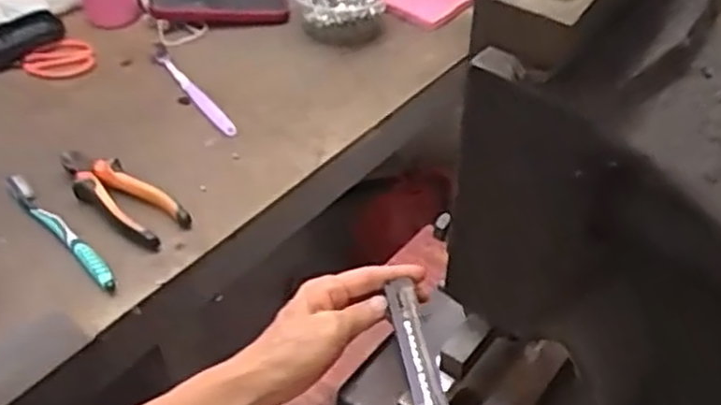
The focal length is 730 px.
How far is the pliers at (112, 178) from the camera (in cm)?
69.9
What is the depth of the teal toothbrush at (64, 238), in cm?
66.6
